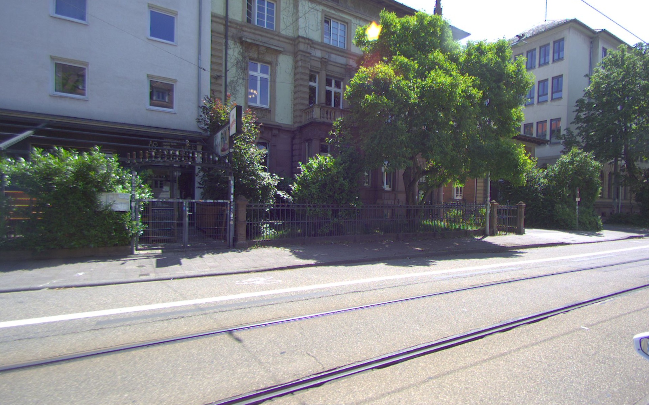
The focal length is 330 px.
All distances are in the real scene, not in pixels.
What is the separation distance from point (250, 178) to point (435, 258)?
631cm

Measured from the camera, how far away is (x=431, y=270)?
7.77m

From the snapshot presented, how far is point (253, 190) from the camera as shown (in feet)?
37.7

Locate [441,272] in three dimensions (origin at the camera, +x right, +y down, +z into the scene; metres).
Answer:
(2.62, 1.48, 7.62)

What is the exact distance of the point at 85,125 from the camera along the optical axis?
1255 cm

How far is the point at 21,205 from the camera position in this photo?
817cm

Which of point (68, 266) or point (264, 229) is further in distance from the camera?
point (264, 229)

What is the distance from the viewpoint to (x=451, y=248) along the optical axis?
38.8 feet

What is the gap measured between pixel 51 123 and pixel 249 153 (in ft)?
24.2

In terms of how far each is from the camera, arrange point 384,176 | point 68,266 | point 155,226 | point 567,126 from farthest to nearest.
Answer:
1. point 567,126
2. point 384,176
3. point 155,226
4. point 68,266

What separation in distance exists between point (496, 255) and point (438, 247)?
1836mm

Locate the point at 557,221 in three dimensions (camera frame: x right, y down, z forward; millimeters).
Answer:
(15401, 1045, 22205)

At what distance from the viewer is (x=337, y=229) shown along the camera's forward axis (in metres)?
12.9

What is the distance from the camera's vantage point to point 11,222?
7.76 metres

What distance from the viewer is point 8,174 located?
7648mm

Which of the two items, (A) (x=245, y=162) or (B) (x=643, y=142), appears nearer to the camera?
(A) (x=245, y=162)

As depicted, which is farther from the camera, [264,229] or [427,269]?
[264,229]

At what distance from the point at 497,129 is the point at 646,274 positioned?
29.8 feet

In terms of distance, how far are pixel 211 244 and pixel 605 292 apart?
937cm

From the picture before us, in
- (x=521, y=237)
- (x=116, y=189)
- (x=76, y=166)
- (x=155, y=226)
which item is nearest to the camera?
(x=76, y=166)

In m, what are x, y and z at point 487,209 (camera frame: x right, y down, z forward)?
(8.36, 0.23, 17.28)

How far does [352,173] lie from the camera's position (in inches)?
499

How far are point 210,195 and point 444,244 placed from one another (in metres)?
8.95
